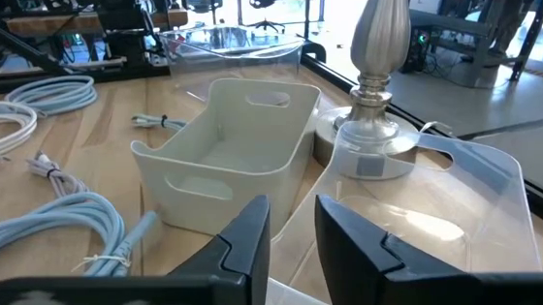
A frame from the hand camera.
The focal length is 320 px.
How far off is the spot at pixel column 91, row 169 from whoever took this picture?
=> 376 mm
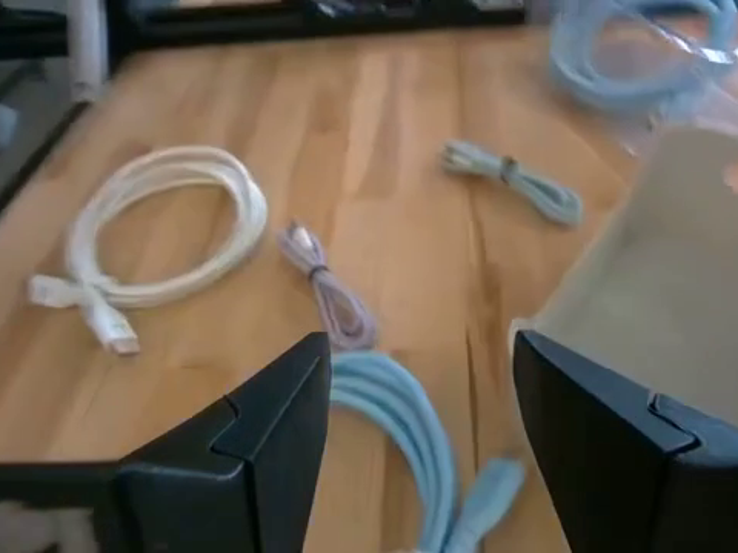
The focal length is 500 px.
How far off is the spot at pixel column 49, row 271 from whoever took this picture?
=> 361 mm
